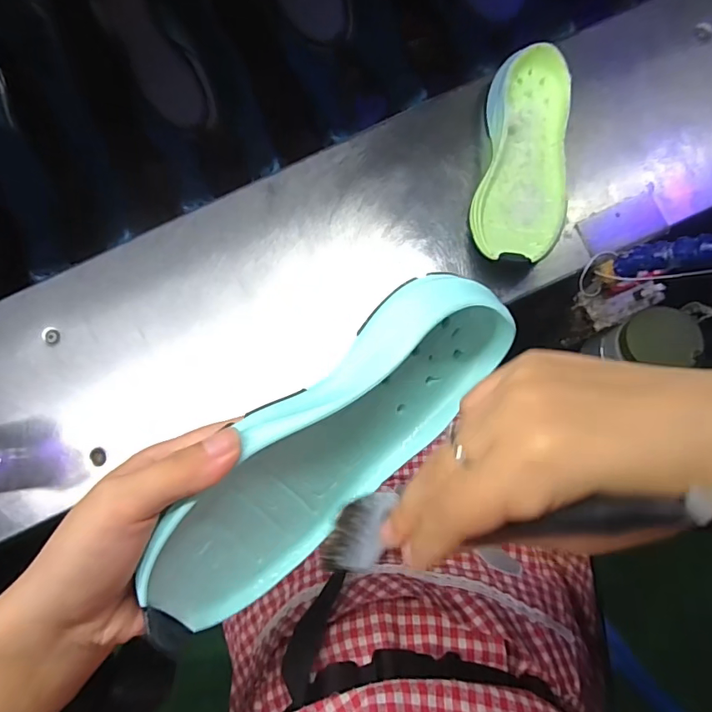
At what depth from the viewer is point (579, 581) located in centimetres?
40.5

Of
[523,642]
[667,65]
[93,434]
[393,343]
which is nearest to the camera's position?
[393,343]

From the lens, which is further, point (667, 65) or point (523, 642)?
point (667, 65)

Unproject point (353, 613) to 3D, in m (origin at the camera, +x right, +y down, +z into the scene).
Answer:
(-0.002, 0.181, 0.326)

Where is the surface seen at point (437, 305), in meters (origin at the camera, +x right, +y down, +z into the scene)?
(0.039, -0.024, 0.235)

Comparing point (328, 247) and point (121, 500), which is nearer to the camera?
point (121, 500)

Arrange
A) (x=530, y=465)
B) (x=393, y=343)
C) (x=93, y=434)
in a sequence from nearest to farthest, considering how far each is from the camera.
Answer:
(x=530, y=465)
(x=393, y=343)
(x=93, y=434)

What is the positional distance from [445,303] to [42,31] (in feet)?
2.183

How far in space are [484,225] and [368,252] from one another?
11.9 centimetres

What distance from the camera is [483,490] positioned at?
151 millimetres

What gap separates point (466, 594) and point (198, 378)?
0.326m

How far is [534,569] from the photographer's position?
1.334 feet

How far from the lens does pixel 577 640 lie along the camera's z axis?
0.353 meters

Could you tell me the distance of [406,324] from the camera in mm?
231

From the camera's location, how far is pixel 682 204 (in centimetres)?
52.3

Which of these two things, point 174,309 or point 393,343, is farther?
point 174,309

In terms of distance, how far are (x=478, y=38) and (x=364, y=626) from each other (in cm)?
65.5

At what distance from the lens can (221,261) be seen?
1.660ft

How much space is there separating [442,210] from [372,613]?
39.2 cm

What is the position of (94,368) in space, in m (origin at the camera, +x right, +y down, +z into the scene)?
(-0.275, 0.014, 0.490)

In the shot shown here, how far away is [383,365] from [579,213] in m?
0.401

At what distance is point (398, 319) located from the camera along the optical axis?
23.4 centimetres

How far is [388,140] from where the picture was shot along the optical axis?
0.531 meters
